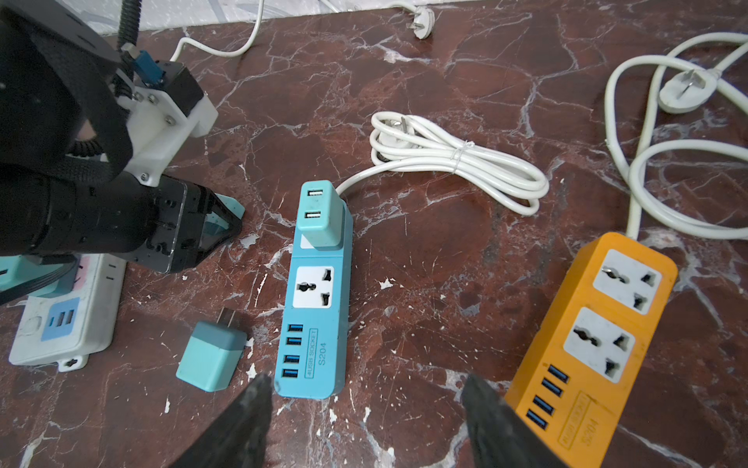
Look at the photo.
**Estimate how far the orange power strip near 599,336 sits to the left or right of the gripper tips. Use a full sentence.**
Lining my fingers up with the orange power strip near 599,336 takes a sideways move of 16.0 centimeters right.

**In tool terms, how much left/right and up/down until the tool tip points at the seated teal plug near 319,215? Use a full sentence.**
In the wrist camera view, aligning the jaws with the seated teal plug near 319,215 takes a move of 3.6 centimeters left and 1.2 centimeters up.

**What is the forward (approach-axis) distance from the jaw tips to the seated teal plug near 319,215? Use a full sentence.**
The seated teal plug near 319,215 lies ahead of the gripper tips, along the gripper axis, by 12.3 centimeters.

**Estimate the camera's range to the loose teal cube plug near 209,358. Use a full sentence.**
The camera's distance to the loose teal cube plug near 209,358 comes out to 22.3 centimeters.

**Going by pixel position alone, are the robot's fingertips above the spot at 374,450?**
Yes.

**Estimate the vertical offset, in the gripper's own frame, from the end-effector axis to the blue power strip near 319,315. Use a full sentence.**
For the arm to point straight at the blue power strip near 319,315, its up/down shift in the gripper's own frame is 6.4 centimeters down.

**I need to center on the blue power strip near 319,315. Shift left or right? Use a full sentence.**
Compared with the jaws, the blue power strip near 319,315 is off to the left.

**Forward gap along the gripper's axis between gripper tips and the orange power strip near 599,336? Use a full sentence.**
The fingertips would draw even with the orange power strip near 599,336 after a forward move of 7.2 centimeters.

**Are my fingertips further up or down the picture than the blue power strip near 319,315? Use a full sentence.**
In the picture, the fingertips appear further down.

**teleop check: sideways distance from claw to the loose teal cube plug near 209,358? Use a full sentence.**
To line the gripper up with the loose teal cube plug near 209,358, it needs to move 13.3 centimeters left.

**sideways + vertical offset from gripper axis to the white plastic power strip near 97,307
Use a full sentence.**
The in-plane displacement from the gripper axis to the white plastic power strip near 97,307 amounts to 27.1 centimeters left and 9.0 centimeters down.

